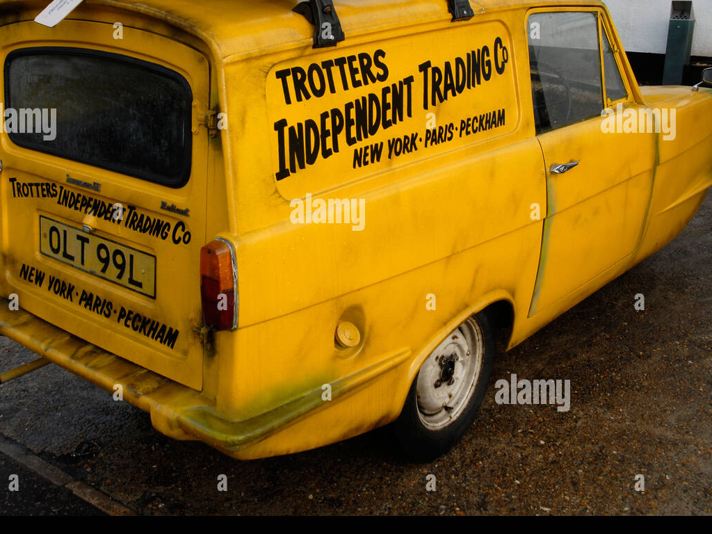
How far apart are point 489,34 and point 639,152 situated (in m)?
1.28

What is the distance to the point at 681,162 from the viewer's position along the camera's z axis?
4.56 m

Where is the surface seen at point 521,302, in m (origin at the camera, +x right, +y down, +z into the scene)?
(0.74, 0.16, 3.55)

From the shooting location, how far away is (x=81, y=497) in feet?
10.4

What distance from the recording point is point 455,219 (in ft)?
9.91

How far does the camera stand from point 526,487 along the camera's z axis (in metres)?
3.29

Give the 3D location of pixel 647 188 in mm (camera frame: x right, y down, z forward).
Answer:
(1553, -422, 4241)

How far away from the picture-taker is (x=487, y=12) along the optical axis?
321 centimetres

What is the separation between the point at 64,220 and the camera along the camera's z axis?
3015mm

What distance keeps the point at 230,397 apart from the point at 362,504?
96 centimetres

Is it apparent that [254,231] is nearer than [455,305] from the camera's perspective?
Yes

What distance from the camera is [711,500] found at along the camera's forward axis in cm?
322

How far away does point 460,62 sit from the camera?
3.12 meters

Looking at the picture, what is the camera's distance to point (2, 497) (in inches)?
125

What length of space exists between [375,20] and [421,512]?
1886mm

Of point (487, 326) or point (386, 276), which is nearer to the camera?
point (386, 276)

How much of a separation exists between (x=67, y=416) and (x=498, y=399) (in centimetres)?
209

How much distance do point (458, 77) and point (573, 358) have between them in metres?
1.89

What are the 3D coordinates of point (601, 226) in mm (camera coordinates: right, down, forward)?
(1208, -202, 3921)

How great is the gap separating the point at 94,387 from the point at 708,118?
12.8ft
